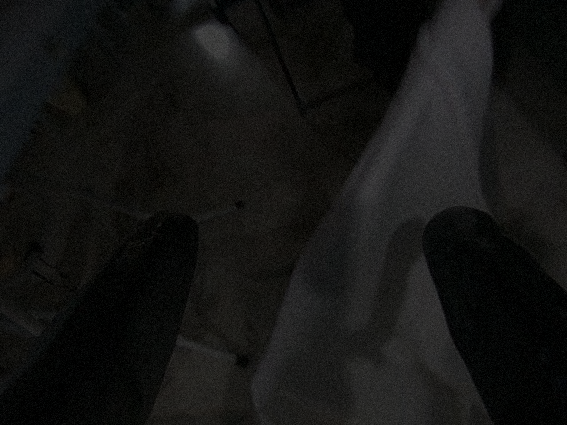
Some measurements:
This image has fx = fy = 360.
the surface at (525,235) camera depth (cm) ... 82.0
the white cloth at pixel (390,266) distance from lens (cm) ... 12.3
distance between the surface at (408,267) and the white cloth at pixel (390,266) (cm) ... 0.7
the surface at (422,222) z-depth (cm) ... 12.2
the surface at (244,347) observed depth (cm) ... 87.9
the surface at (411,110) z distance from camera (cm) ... 11.7
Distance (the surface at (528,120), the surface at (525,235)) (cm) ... 33.3
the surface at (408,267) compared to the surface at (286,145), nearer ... surface at (408,267)
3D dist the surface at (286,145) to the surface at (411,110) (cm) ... 109.5
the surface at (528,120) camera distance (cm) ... 95.2
